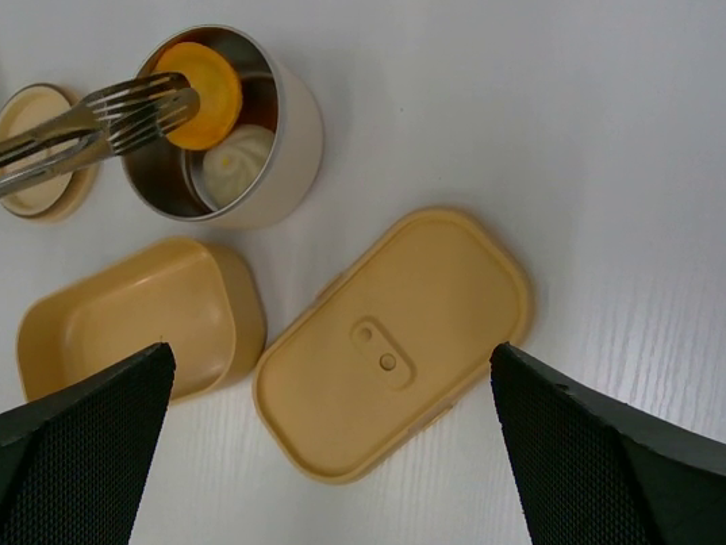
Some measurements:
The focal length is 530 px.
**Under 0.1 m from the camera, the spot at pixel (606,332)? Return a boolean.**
False

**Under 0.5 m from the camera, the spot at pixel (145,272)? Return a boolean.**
True

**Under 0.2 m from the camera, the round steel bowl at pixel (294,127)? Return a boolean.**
False

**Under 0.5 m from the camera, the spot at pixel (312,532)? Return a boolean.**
True

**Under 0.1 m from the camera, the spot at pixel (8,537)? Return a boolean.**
True

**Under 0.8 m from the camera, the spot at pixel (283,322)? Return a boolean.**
True

